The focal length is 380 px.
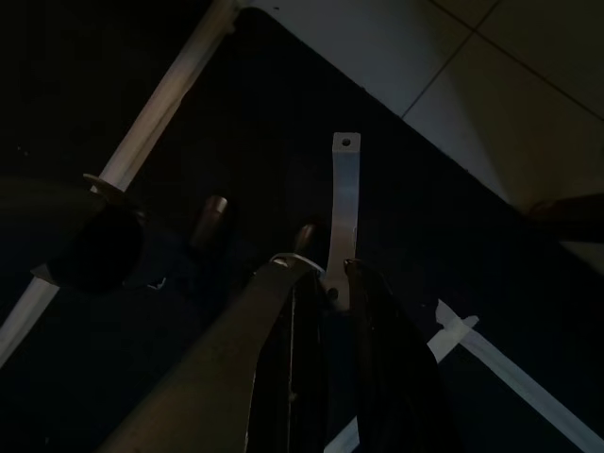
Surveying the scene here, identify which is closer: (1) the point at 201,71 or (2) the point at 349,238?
(2) the point at 349,238

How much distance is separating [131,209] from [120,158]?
1.323ft

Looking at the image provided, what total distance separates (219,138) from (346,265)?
0.596 meters

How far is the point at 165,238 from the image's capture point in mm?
393

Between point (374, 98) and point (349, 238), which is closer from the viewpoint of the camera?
point (349, 238)

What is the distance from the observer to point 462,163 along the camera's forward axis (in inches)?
24.40

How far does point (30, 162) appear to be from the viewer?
715 mm

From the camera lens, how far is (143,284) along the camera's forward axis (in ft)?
1.212

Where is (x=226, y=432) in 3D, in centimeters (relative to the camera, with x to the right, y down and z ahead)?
(-1.5, 4.1, 7.4)

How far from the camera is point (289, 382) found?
0.245 ft

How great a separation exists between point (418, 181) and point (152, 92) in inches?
19.27

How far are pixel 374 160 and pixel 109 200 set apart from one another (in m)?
0.428

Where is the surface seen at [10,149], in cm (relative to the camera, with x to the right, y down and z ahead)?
(-55.8, -13.9, 72.4)

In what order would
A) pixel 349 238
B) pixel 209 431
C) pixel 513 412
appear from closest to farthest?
1. pixel 209 431
2. pixel 349 238
3. pixel 513 412

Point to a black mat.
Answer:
[112,112]

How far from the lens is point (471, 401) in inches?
24.05

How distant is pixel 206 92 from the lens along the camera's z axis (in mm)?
660

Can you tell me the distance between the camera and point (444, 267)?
0.614m
